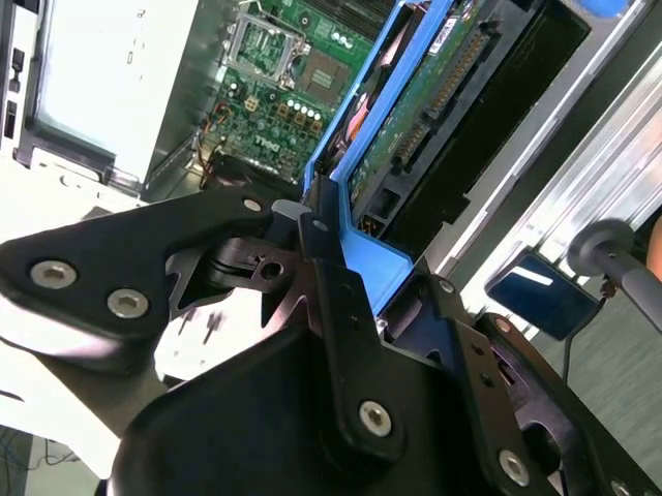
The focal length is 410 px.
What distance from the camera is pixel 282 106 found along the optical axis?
0.400 meters

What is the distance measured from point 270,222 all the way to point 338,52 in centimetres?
32.2

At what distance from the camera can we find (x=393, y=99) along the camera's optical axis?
145 millimetres

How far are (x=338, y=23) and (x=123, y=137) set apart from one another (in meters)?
0.217

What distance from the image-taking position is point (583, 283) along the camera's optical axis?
0.539m

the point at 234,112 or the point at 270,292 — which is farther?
the point at 234,112

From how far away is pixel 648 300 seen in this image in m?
0.449

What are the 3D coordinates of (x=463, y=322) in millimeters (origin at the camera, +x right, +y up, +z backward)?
(37, -21, -113)

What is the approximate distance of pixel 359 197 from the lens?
0.140 m

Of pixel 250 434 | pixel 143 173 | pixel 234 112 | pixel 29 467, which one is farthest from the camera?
pixel 29 467

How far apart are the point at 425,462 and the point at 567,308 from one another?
1.860 feet

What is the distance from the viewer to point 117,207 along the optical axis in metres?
0.290

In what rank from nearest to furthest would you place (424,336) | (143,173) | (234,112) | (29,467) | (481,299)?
(424,336) < (143,173) < (234,112) < (481,299) < (29,467)

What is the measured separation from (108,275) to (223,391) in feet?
0.094

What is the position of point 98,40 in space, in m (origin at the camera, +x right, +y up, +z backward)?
(-0.143, 0.127, -0.250)

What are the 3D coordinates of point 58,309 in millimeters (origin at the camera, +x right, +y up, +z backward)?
(-41, -10, -61)

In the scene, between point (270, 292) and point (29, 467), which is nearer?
point (270, 292)

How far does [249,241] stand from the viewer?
4.13 inches

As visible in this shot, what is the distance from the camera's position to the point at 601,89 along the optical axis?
25.7cm

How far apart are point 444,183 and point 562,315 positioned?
0.520 metres

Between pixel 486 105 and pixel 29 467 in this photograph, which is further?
pixel 29 467

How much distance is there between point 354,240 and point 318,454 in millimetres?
74

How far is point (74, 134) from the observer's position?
27.9 centimetres
